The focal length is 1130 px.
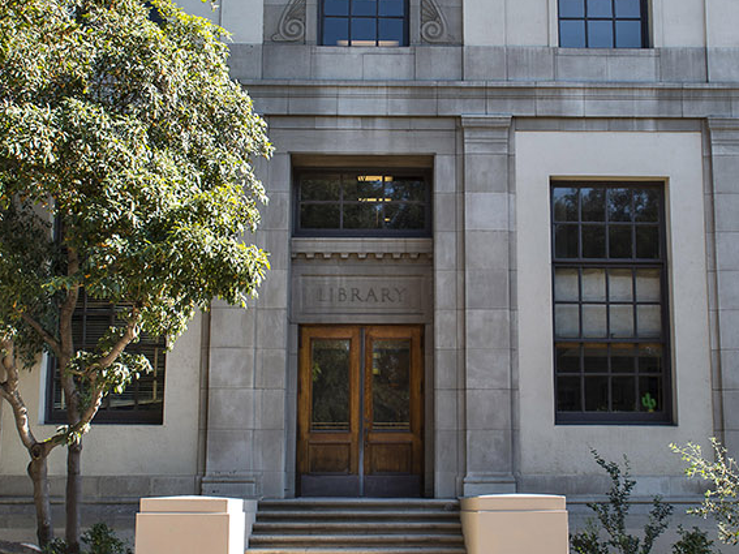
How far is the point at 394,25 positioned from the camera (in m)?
16.7

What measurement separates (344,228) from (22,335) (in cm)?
475

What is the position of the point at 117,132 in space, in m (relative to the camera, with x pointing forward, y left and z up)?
(12.72, 2.79, 1.62)

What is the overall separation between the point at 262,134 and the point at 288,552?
5180 millimetres

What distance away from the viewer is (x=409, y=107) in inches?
633

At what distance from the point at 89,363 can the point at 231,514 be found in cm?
272

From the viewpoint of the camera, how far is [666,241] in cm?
1593

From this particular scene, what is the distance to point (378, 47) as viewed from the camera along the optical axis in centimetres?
1635

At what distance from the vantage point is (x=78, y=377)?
13881mm

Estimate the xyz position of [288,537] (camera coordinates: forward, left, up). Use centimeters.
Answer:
(1383, 96, -315)

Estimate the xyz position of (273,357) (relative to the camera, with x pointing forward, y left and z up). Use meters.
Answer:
(15.57, 1.30, -1.10)

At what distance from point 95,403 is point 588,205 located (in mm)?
7390

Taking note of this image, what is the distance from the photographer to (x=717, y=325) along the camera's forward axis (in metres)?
15.4

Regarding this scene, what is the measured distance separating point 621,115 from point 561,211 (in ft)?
5.30

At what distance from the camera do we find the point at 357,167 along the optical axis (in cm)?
1654

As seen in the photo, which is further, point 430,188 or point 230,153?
point 430,188

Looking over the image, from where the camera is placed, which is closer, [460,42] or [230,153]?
[230,153]

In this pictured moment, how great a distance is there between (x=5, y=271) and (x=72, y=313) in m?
1.90

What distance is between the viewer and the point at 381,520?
47.2ft

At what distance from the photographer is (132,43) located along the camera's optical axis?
13.2 meters
